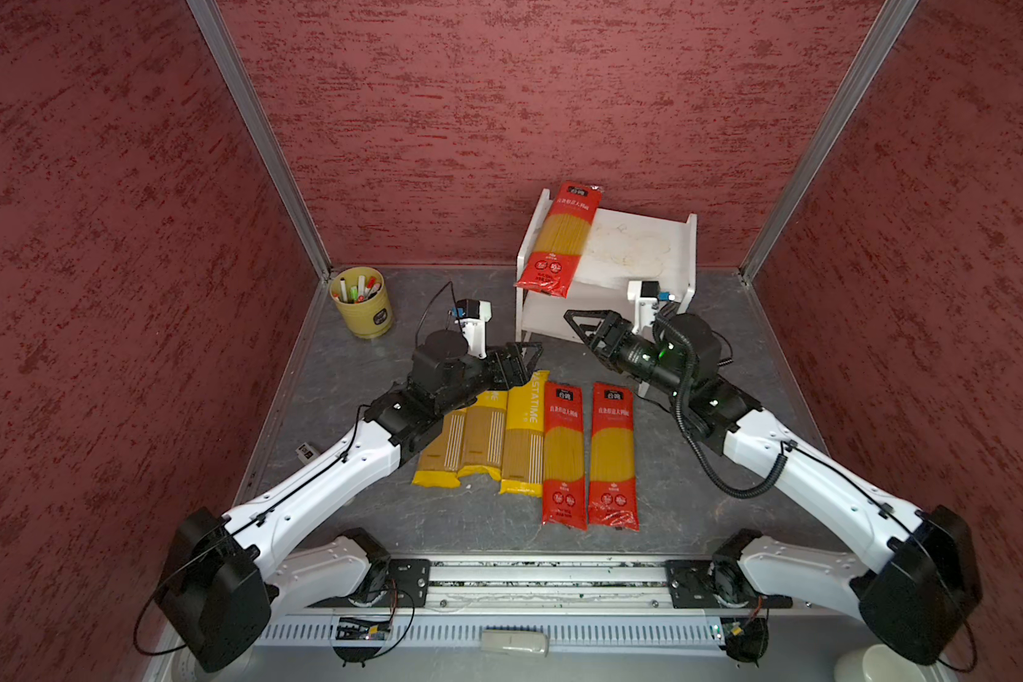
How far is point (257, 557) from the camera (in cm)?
40.8
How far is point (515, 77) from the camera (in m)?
0.862
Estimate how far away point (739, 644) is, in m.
0.709
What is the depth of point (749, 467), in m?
0.536
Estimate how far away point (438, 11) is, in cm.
77.6
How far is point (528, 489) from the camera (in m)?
0.837
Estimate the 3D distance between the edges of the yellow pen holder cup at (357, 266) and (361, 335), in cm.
16.0
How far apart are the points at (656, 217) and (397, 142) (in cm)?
57.4
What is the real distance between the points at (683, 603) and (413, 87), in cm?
105.3
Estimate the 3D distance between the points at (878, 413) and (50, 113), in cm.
134.0
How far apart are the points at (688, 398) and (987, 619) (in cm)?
55.9
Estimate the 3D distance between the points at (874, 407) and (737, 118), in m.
0.630
